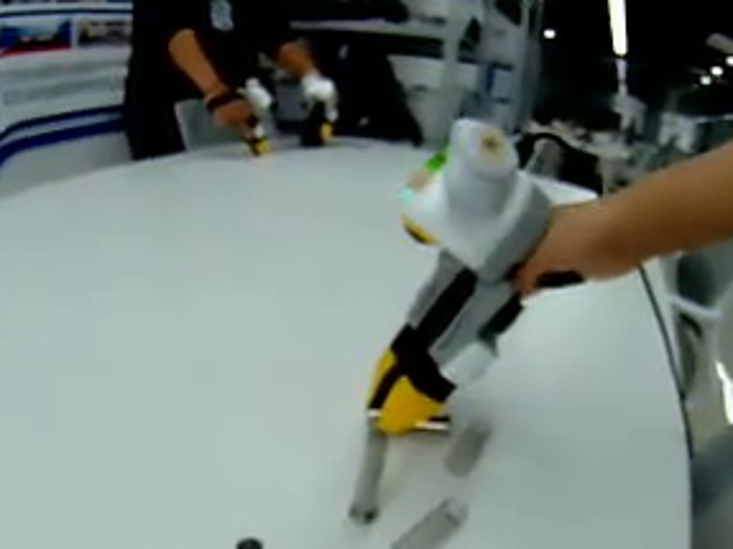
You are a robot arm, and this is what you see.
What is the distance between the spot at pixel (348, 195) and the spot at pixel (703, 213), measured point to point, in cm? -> 78.9
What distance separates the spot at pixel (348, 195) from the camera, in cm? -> 102.5
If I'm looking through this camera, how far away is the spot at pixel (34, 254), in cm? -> 62.7
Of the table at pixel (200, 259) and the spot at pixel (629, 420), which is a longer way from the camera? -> table at pixel (200, 259)
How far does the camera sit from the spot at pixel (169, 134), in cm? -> 147.8
